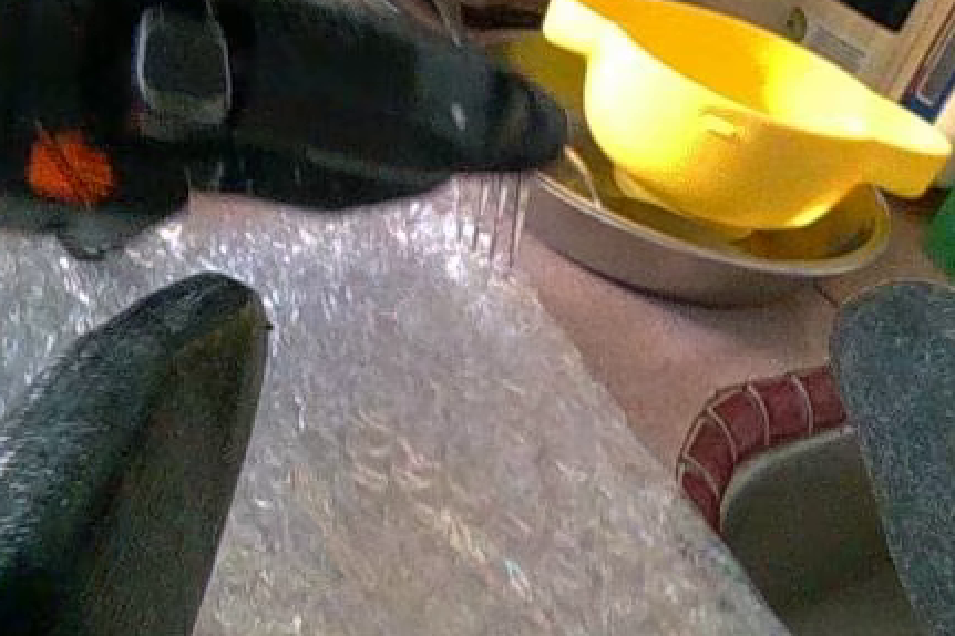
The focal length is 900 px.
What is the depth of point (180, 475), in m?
0.074
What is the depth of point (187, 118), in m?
0.126
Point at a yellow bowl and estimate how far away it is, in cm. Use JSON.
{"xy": [734, 129], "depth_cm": 26.9}
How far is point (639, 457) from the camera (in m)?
0.191
